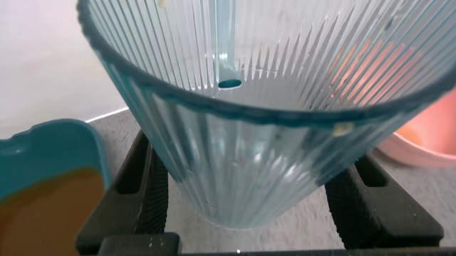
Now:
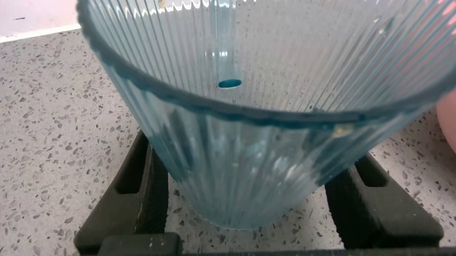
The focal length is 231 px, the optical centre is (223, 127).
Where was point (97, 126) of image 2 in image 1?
hidden
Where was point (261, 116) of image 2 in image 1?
on the gripper
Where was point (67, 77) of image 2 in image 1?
hidden
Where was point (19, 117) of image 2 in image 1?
hidden
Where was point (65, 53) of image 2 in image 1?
hidden
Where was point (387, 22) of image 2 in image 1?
moved
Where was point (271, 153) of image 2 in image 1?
on the gripper
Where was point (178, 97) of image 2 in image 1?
on the gripper
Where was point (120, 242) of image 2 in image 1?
on the gripper
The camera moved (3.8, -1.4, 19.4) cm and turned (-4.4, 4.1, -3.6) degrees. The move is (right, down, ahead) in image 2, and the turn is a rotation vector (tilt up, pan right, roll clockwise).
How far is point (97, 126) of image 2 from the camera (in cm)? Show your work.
Match in image 1: hidden, so can't triangulate
Estimated depth: about 15.4 cm
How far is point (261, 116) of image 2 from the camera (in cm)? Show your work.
Match in image 1: it moves with the camera, so can't triangulate
Estimated depth: about 4.2 cm
